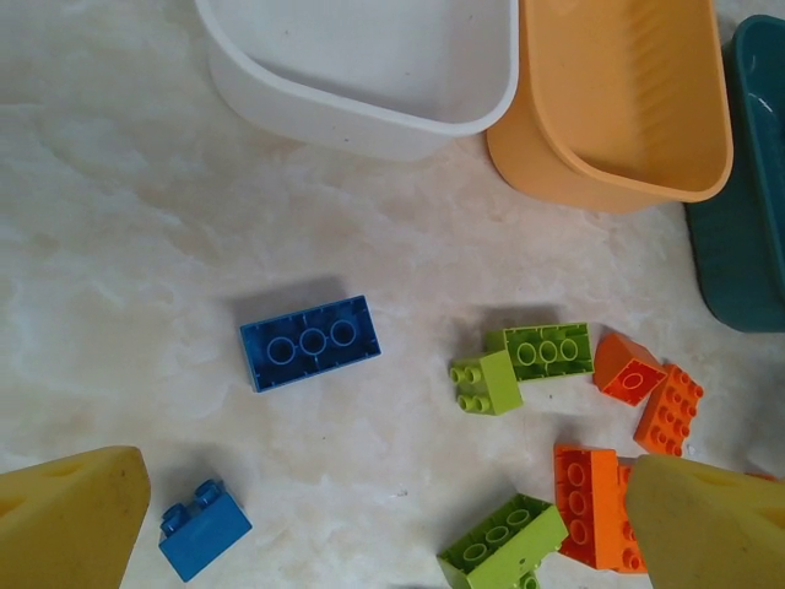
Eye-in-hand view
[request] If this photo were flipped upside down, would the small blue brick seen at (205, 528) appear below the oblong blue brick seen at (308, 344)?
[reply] no
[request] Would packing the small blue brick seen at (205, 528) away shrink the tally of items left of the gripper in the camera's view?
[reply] yes
